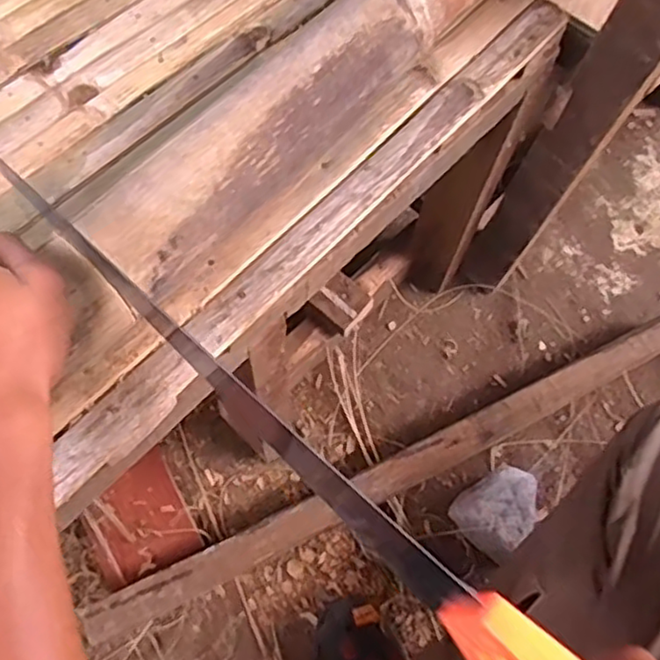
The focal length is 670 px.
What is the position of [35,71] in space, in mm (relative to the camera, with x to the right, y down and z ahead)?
(-217, -190, 496)

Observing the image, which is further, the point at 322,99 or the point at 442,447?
the point at 442,447

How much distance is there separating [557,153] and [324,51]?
14.31 inches

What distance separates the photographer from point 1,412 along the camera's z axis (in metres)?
0.281

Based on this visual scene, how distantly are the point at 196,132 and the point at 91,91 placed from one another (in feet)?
0.501

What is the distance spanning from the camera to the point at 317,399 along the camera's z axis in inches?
33.97

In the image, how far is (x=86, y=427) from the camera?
385mm

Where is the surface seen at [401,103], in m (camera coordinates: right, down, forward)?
(0.053, -0.167, 0.497)

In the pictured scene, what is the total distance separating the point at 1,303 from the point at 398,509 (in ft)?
2.013

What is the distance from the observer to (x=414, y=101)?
498 mm

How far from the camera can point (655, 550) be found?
1.844ft

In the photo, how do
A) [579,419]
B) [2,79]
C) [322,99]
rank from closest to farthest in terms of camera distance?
[322,99]
[2,79]
[579,419]

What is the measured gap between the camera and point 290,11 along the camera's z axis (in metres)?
0.534

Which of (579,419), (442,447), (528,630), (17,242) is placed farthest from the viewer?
(579,419)

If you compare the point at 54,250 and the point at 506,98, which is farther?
the point at 506,98

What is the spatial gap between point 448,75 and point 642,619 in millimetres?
462

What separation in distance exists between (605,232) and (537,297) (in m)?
0.162

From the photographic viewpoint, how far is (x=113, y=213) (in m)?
0.361

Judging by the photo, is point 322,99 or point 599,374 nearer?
point 322,99

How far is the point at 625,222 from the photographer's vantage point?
99.4cm

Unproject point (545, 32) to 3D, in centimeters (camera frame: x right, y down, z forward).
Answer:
(17.0, -23.5, 53.2)

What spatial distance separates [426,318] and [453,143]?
0.421 m

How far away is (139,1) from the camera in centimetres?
53.3
